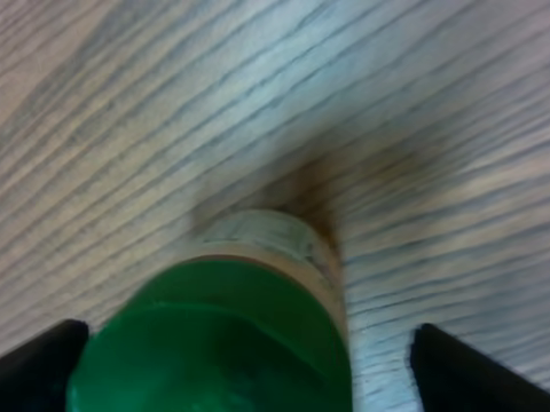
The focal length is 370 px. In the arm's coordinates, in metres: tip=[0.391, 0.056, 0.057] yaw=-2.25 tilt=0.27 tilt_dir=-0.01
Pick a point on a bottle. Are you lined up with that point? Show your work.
Bottle: at (224, 341)
Spot straight below the gripper: (279, 255)
Error right in the image ≈ -0.001 m
Error up in the image ≈ 0.014 m, after correcting for the viewing angle (in raw pixels, the point is below the landing spot)
Image right, in the arm's axes = (cos(yaw), sin(yaw)) = (cos(-2.25), sin(-2.25)) = (-0.628, -0.778)
Image up, in the arm's axes = (-sin(yaw), cos(yaw)) = (0.778, -0.628)
Move = error right · image right + error up · image up = -0.001 · (-0.628, -0.778) + 0.014 · (0.778, -0.628) = (0.012, -0.008) m
Goal = tip + move = (0.391, 0.056) + (0.012, -0.008) = (0.403, 0.048) m
Distance to move = √(0.012² + (-0.008)²) = 0.014 m
Lined up (within 0.02 m)? 0.014 < 0.02, so yes
